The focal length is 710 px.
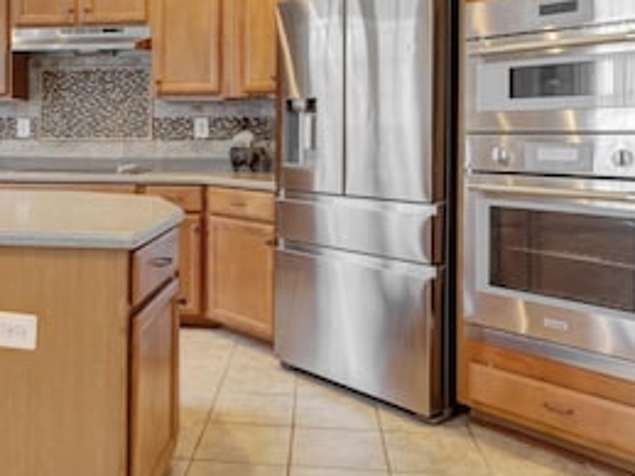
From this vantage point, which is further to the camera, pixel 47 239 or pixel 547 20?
pixel 547 20

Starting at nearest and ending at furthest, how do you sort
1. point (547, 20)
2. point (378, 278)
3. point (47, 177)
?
point (547, 20) → point (378, 278) → point (47, 177)

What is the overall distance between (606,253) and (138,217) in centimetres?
150

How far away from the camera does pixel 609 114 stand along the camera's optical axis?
231 centimetres

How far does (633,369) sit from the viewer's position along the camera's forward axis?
2405 mm

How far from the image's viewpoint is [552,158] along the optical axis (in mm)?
2449

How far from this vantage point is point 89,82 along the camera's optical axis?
4.38 meters

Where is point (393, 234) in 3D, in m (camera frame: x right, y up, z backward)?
(0.29, 0.03, -2.88)

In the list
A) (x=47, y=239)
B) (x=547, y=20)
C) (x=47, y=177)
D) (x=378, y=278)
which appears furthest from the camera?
(x=47, y=177)

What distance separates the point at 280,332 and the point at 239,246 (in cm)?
61

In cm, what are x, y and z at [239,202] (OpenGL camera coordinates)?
(-43, 21, -377)

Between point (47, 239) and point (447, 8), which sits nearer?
point (47, 239)

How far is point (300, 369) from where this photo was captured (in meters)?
3.38

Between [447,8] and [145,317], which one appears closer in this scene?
[145,317]

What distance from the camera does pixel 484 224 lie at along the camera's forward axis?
266 centimetres

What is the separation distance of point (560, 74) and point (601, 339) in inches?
34.2

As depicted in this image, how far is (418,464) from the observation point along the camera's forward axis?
256 cm

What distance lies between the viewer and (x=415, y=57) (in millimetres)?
2692

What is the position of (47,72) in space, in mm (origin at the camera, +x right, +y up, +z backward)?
(-1771, 1084, -4363)

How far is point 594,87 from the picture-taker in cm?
233

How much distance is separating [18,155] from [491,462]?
3403 millimetres

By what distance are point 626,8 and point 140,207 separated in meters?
1.64

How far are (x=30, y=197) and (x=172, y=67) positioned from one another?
1.92 m
